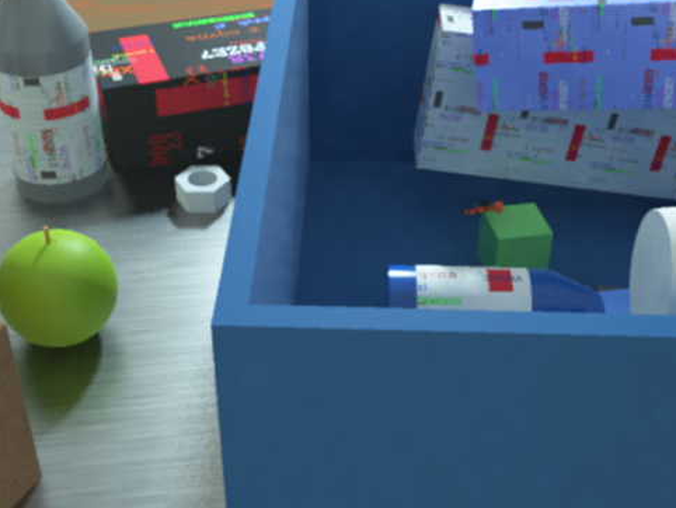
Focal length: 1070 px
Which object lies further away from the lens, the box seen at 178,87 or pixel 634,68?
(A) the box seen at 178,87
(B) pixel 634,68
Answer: (A) the box seen at 178,87
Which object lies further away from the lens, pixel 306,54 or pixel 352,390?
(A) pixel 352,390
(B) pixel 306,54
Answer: (B) pixel 306,54
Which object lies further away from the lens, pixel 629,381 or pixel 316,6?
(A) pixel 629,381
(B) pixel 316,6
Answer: (B) pixel 316,6
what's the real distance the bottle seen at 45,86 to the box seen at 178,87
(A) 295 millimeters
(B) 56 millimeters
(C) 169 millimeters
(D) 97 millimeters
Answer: (D) 97 millimeters
